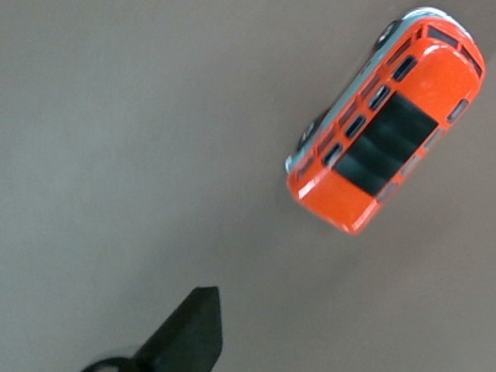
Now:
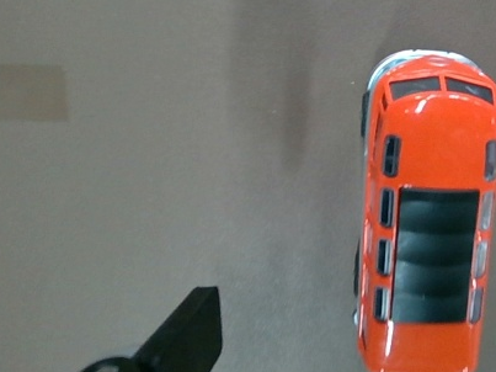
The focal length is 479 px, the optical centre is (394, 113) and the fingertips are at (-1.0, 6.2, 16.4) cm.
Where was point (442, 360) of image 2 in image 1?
[341, 211]
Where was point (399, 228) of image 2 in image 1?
[378, 114]
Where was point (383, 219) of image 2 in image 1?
[372, 104]
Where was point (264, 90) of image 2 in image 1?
out of view
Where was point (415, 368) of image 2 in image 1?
[321, 207]
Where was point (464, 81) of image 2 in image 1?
[470, 56]
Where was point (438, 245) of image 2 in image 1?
[393, 140]
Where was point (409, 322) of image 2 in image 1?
[340, 175]
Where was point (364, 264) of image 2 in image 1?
[335, 122]
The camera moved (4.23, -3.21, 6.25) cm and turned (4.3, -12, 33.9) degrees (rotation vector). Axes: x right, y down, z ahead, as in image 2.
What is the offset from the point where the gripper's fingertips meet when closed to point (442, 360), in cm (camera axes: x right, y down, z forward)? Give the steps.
Match in image 1: (341, 211)
Lens distortion: small
Corrected for the turn = (341, 211) rotated by (-4.3, 12, -33.9) degrees = (512, 232)
Shift in y = 232 - 360 = -128 px
Pixels from centre = 232 - 113 = 119 px
Depth = (focal length × move down - pixels from centre × move ahead) / shift = (479 × (-3.21) - 119 × 6.25) / (-128) = (-1537.59 - 743.75) / (-128) = -2281.34 / (-128) = 17.8 cm
Right of the camera = (x - centre x) × depth / focal length = (442 - 394) × 17.8 / 479 = 1.8 cm
Down from the camera = (y - centre y) × depth / focal length = (360 - 113) × 17.8 / 479 = 9.2 cm
Offset = (right, down, depth) - fingertips = (1.8, 9.2, 17.8) - (-1.0, 6.2, 16.4) = (2.8, 3.0, 1.4) cm
Between the fingers? no
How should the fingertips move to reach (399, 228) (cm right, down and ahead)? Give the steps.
Match in image 1: (378, 114)
Lens distortion: small
Corrected for the turn = (378, 114) rotated by (-4.3, 12, -33.9) degrees = (487, 128)
Shift in y = 128 - 228 = -100 px
Pixels from centre = 128 - 113 = 15 px
Depth = (focal length × move down - pixels from centre × move ahead) / shift = (479 × (-3.21) - 15 × 6.25) / (-100) = (-1537.59 - 93.75) / (-100) = -1631.34 / (-100) = 16.3 cm
Right of the camera = (x - centre x) × depth / focal length = (399 - 394) × 16.3 / 479 = 0.2 cm
Down from the camera = (y - centre y) × depth / focal length = (228 - 113) × 16.3 / 479 = 3.9 cm
Offset = (right, down, depth) - fingertips = (0.2, 3.9, 16.3) - (-1.0, 6.2, 16.4) = (1.2, -2.3, -0.1) cm
Between the fingers? no
